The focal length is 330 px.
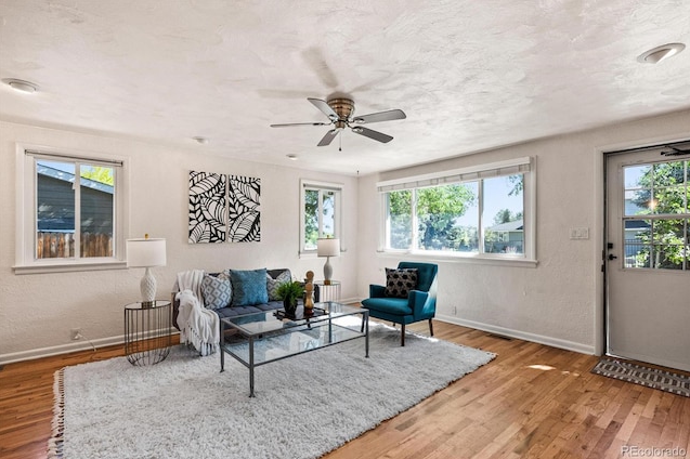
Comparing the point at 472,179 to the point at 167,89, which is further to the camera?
the point at 472,179

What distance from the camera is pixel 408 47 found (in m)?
2.01

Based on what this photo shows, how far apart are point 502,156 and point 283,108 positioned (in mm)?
2923

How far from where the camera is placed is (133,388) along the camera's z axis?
274 centimetres

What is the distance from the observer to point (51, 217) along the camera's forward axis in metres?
3.64

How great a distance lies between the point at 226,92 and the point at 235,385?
2.39 m

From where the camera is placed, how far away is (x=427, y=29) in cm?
184

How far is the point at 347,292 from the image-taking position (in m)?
6.18

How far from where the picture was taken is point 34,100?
9.08 feet

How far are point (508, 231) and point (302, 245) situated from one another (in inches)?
121

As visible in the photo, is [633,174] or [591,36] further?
[633,174]

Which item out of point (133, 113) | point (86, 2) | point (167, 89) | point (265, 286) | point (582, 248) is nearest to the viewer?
point (86, 2)

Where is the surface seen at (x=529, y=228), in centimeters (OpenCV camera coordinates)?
(226, -1, 408)

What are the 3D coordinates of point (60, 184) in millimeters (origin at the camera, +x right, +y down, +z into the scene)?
(-3179, -502, 3702)

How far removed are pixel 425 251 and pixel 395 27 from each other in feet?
13.0

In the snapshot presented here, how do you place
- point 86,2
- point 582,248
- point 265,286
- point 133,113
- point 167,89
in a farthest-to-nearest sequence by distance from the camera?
point 265,286 → point 582,248 → point 133,113 → point 167,89 → point 86,2

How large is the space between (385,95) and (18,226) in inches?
152

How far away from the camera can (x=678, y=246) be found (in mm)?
3166

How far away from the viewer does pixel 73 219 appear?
3.76 m

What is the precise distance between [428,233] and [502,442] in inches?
140

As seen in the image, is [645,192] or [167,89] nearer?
[167,89]

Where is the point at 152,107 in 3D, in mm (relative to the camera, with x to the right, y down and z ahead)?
(-1703, -1077, 2931)

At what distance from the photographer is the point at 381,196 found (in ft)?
19.7
